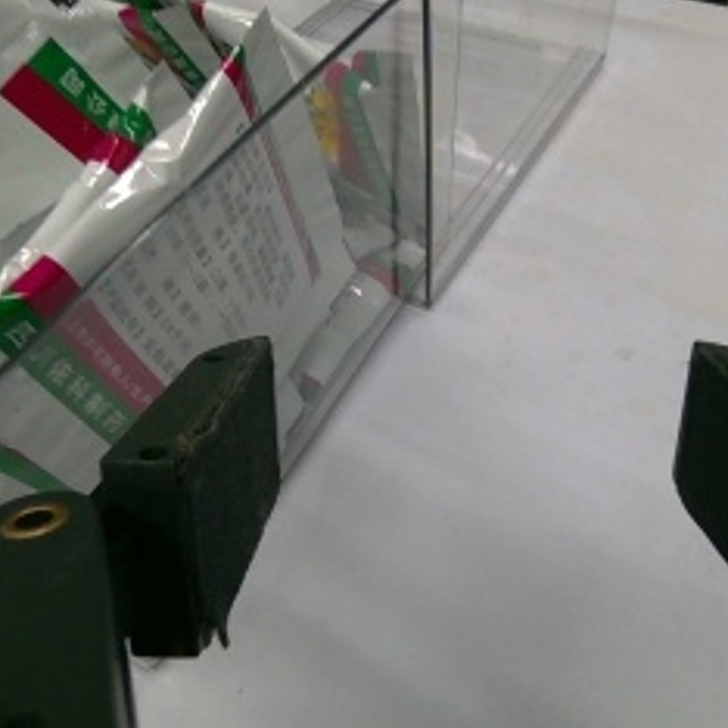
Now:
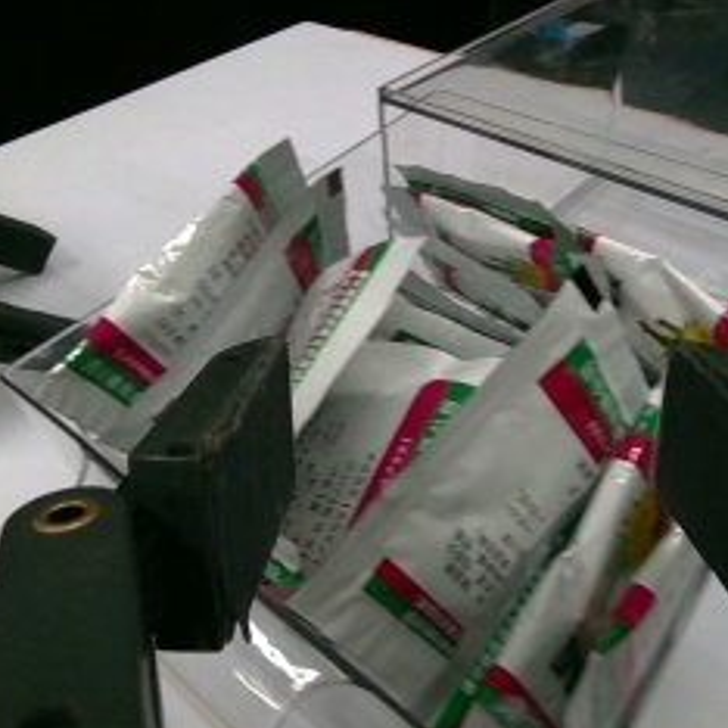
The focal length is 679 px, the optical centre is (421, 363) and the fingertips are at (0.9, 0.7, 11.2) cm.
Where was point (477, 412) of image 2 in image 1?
out of view
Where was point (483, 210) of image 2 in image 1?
out of view
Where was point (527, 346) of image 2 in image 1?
out of view
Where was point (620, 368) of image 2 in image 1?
[138, 85]
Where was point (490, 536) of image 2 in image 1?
out of view
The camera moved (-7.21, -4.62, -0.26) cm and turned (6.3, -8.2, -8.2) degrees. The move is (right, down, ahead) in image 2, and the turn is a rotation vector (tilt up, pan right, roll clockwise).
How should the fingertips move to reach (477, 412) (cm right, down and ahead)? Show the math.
In image 1: out of view, so can't triangulate
Estimated depth ≈ 12.7 cm
Right of the camera = (x - centre x) * depth / focal length = (477 - 421) * 12.7 / 679 = 1.0 cm
Down from the camera = (y - centre y) * depth / focal length = (412 - 363) * 12.7 / 679 = 0.9 cm
From the fingertips = (right, down, depth) - fingertips = (1.0, 0.9, 12.7) - (0.9, 0.7, 11.2) = (0.1, 0.2, 1.5) cm
Would the fingertips close on that exact spot? maybe
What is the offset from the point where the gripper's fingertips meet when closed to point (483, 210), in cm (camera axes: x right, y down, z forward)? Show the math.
In image 1: out of view, so can't triangulate
Estimated depth ≈ 21.2 cm
Right of the camera = (x - centre x) * depth / focal length = (483 - 421) * 21.2 / 679 = 1.9 cm
Down from the camera = (y - centre y) * depth / focal length = (210 - 363) * 21.2 / 679 = -4.8 cm
From the fingertips = (right, down, depth) - fingertips = (1.9, -4.8, 21.2) - (0.9, 0.7, 11.2) = (1.0, -5.5, 10.0) cm
Would the fingertips close on that exact spot? no
